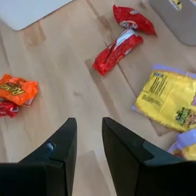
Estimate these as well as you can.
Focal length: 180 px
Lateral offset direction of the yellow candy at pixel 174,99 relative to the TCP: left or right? right
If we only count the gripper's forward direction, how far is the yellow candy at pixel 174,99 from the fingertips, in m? 0.112 meters
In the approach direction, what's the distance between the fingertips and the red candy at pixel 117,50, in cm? 17.7 centimeters
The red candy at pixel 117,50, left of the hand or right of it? right
